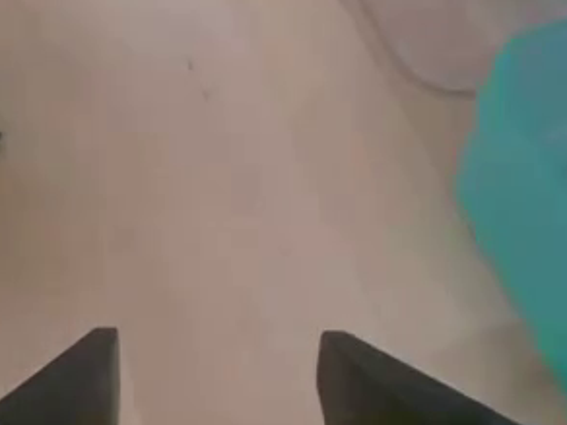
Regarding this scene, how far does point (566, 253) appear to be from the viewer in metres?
0.207

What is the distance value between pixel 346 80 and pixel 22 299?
0.547 feet

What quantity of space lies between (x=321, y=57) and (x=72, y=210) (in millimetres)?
129

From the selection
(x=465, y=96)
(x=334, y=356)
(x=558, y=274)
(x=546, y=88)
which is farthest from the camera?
(x=465, y=96)

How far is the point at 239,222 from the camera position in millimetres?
254

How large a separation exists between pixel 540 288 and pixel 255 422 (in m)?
0.107

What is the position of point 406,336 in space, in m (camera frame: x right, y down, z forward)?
(0.044, 0.046, 0.239)

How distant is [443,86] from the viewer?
288 mm

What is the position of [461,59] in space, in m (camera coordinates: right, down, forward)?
(0.074, -0.066, 0.295)

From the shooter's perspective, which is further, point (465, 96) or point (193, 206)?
point (465, 96)

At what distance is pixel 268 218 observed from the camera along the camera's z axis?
256 mm

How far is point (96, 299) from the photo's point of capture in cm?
23.4

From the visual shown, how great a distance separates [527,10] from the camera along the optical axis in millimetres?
308

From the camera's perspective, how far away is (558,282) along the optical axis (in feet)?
0.706

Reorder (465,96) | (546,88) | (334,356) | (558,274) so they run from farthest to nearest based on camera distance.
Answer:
1. (465,96)
2. (546,88)
3. (558,274)
4. (334,356)

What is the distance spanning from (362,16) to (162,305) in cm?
16.2

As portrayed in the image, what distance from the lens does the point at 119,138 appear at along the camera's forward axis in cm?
26.6

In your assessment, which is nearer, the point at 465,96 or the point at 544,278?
the point at 544,278

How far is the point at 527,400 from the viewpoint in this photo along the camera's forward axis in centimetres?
23.3

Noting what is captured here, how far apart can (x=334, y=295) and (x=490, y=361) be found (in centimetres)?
5.9

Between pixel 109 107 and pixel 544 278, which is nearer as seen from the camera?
pixel 544 278

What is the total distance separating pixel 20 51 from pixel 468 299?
0.730 feet

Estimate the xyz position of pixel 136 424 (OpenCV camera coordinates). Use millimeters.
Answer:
(-53, 76, 216)
